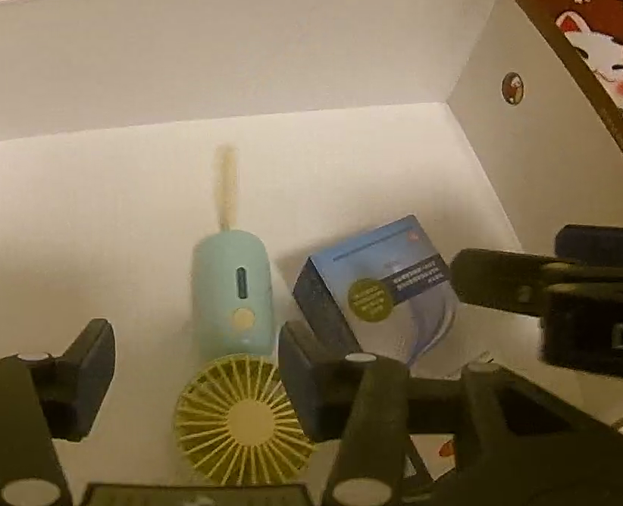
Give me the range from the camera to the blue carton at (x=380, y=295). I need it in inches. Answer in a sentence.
It's 10.2 inches away.
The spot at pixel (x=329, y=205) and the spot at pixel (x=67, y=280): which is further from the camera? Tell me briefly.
The spot at pixel (x=329, y=205), I'd say.
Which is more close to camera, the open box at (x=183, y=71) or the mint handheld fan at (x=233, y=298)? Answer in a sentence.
The mint handheld fan is nearer.
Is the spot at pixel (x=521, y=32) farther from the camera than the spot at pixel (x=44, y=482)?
yes
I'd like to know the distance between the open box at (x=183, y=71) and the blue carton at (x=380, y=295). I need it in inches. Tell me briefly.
Around 6.3 inches, point to point.
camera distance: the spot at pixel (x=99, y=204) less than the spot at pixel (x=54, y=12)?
no
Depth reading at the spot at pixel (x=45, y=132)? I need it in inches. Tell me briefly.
11.8 inches, roughly.
